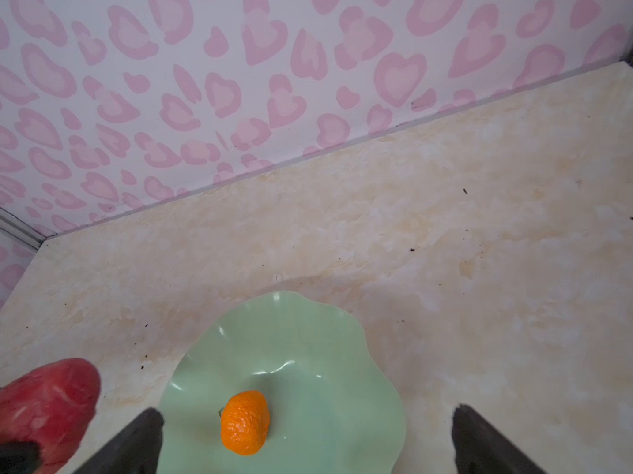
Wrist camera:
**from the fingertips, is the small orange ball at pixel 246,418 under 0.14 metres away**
No.

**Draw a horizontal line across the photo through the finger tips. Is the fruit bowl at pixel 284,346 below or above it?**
The fruit bowl at pixel 284,346 appears above the finger tips in the photo.

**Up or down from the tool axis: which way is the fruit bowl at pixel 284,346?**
For pointing at the fruit bowl at pixel 284,346, the required vertical shift in the end effector's frame is down.

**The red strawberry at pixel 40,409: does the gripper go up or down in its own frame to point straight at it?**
In the gripper's own frame, the vertical direction toward the red strawberry at pixel 40,409 is down.

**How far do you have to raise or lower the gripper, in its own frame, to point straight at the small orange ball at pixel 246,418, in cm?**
The up/down offset of the small orange ball at pixel 246,418 from the tool axis, in the gripper's frame, is 14.8 centimetres down.

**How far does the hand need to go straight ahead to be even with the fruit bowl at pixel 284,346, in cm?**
I'd say 17.5 centimetres.

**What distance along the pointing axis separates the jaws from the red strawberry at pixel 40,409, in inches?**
Roughly 1.5 inches.

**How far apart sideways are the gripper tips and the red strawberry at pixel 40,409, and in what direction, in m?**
0.129 metres to the left or so.

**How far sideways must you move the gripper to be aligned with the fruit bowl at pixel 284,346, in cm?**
For the fruit bowl at pixel 284,346: 1.7 centimetres to the left.

